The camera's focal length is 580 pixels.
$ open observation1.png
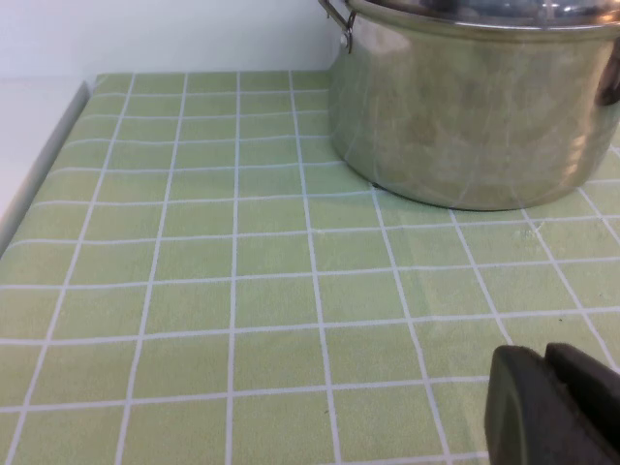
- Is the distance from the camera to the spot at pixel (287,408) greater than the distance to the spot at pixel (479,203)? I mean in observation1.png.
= nope
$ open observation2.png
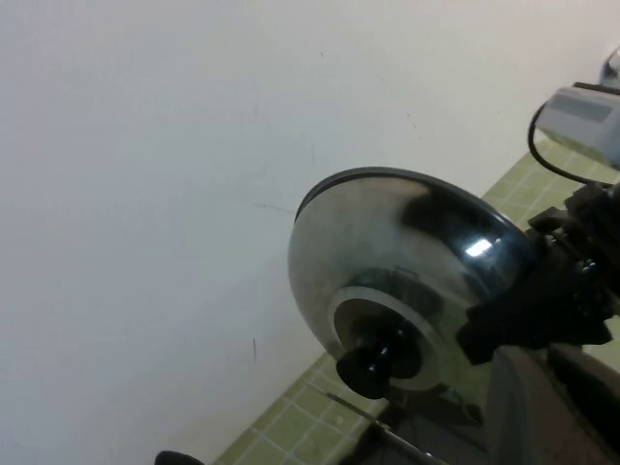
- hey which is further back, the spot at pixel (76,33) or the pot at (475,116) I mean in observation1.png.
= spot at pixel (76,33)
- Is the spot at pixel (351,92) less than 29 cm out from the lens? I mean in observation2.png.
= nope
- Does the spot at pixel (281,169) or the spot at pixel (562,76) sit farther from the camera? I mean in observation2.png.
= spot at pixel (562,76)
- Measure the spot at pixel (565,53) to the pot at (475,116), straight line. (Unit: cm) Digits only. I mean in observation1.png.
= 5.8
